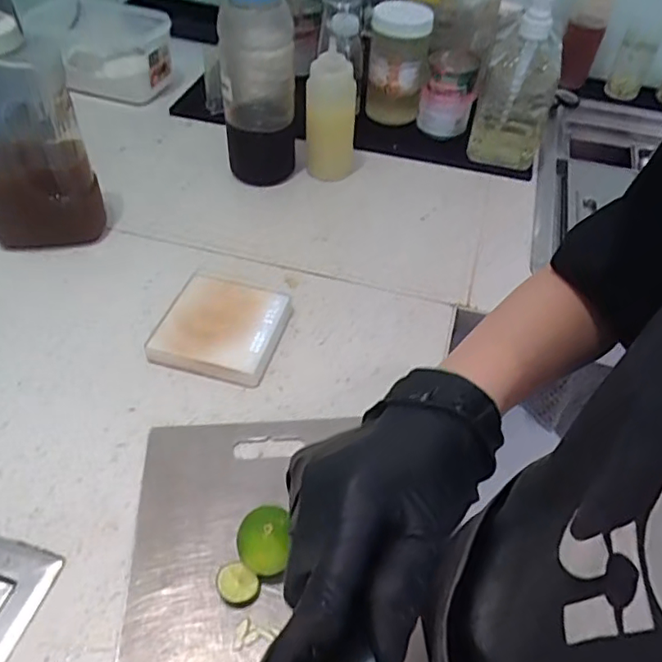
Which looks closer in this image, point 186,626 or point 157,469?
point 186,626

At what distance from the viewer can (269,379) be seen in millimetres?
604

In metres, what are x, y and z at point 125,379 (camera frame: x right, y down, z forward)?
(-0.207, 0.049, 0.594)

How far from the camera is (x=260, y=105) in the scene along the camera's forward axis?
745 mm

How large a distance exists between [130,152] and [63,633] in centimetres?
61.3

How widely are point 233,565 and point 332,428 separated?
6.24 inches

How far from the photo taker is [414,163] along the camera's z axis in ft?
2.956

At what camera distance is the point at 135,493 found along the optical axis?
51.6 cm

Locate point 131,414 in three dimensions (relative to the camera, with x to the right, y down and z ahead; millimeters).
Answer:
(-192, 81, 567)

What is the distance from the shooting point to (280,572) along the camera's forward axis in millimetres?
456

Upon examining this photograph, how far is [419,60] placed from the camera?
0.894 meters

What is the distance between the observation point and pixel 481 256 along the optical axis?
736 mm

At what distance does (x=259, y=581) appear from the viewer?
0.461m

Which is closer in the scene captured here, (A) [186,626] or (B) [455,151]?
(A) [186,626]

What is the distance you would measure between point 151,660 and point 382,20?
33.10 inches

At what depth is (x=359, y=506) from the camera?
8.86 inches

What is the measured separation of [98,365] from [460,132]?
0.640 m

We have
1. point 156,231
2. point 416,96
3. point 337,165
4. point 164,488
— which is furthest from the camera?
point 416,96

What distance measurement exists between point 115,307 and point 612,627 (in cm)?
56.4

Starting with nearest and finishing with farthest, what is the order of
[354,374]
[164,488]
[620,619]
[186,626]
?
[620,619], [186,626], [164,488], [354,374]

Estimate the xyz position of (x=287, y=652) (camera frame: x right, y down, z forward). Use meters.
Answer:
(-0.014, 0.106, 0.194)

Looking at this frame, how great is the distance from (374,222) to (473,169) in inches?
8.76

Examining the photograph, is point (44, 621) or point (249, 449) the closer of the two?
point (44, 621)
